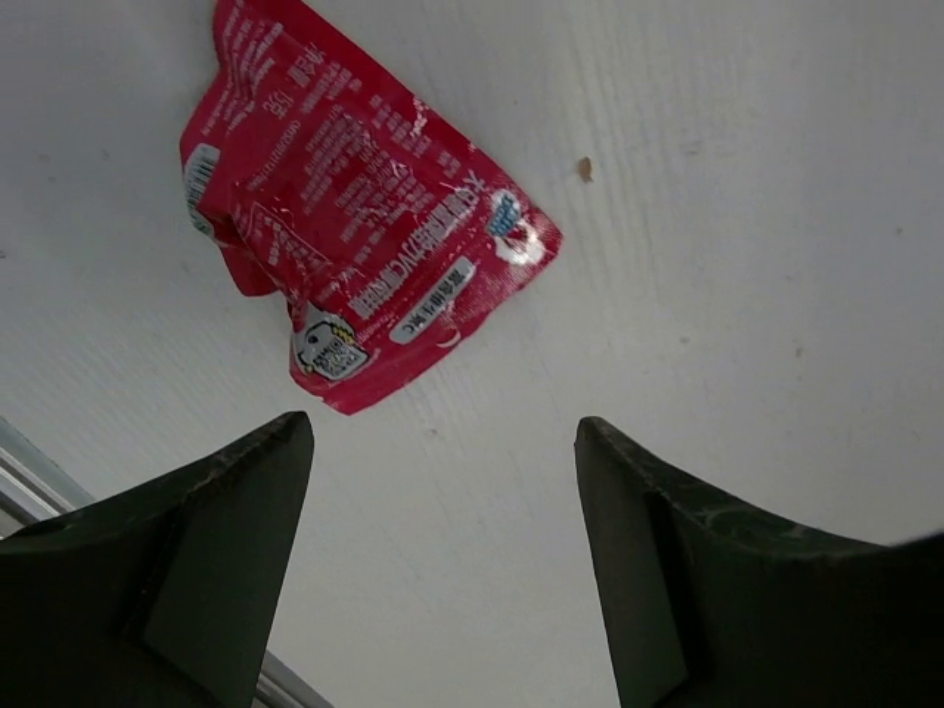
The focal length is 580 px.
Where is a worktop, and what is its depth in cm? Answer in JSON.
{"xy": [767, 221], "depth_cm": 17.1}
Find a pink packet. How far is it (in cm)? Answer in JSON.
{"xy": [354, 244], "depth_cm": 14.9}
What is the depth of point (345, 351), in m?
0.16
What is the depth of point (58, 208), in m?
0.15
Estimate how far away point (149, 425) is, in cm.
20.2
